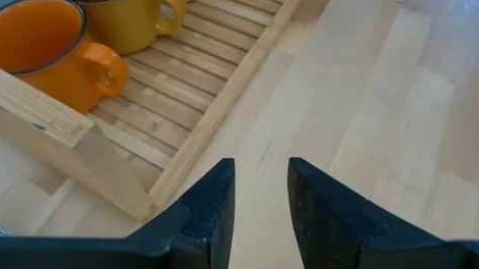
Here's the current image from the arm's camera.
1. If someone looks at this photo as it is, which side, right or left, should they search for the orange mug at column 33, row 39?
left
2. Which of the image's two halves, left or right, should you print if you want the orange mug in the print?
left
